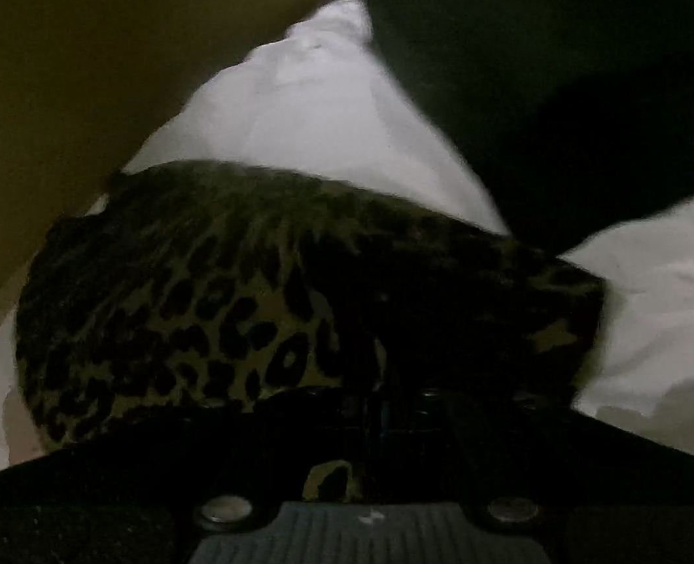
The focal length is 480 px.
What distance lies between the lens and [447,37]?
0.22 m

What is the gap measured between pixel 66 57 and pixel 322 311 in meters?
0.32

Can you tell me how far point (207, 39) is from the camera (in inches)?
13.93

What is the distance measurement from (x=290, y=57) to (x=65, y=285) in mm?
220

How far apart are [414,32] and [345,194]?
99mm

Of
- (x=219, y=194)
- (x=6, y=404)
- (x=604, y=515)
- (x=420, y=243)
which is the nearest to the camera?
(x=604, y=515)

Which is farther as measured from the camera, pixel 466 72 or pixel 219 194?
pixel 219 194

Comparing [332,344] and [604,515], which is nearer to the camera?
[604,515]

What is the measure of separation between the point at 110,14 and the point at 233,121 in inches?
5.65

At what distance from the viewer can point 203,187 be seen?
0.29 meters

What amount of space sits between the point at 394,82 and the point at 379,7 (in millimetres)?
56

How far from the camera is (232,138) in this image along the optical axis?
31.8cm

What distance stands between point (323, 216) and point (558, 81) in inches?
4.65

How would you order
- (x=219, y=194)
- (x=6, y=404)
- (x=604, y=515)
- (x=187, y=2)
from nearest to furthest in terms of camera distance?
(x=604, y=515)
(x=219, y=194)
(x=187, y=2)
(x=6, y=404)

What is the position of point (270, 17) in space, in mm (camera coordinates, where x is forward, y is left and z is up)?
(350, 64, 211)

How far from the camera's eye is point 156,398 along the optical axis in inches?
9.64

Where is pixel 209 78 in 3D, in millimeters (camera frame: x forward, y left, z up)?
(383, 120, 172)

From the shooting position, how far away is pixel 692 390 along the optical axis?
0.423 ft

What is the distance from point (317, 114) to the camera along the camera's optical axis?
0.28m

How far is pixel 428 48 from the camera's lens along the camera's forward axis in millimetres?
225

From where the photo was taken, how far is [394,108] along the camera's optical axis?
24.6 centimetres

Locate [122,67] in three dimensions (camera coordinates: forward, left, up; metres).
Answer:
(0.353, 0.192, 0.177)

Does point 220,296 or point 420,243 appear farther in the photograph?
point 220,296
